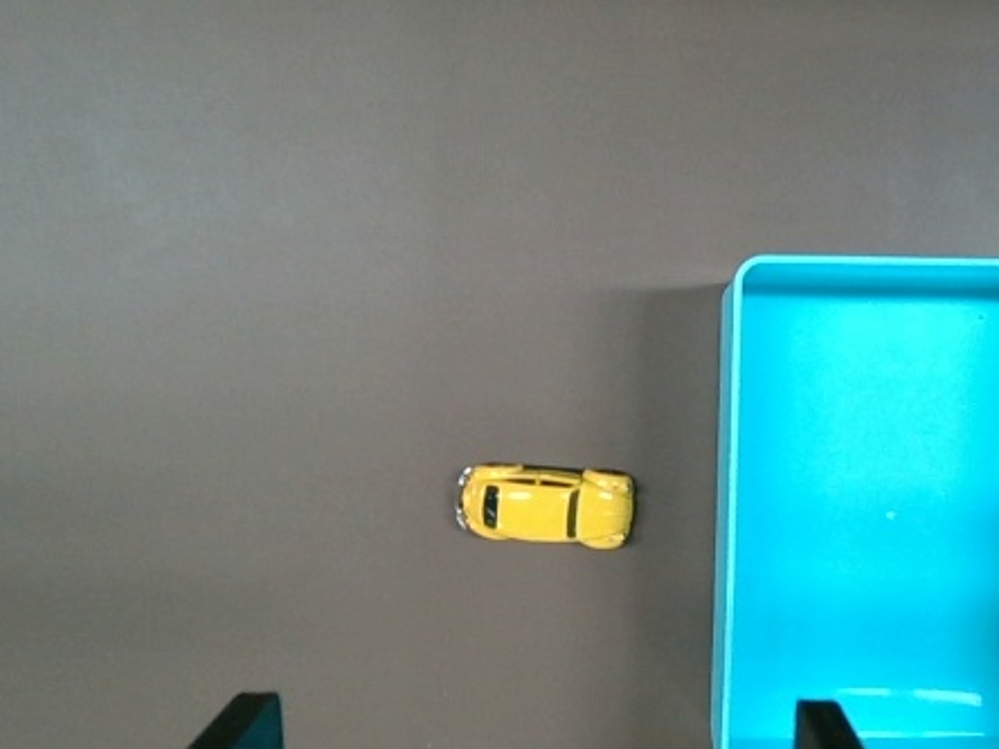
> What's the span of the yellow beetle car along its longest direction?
Estimated 0.111 metres.
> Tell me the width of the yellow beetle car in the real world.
I'd estimate 0.045 metres.
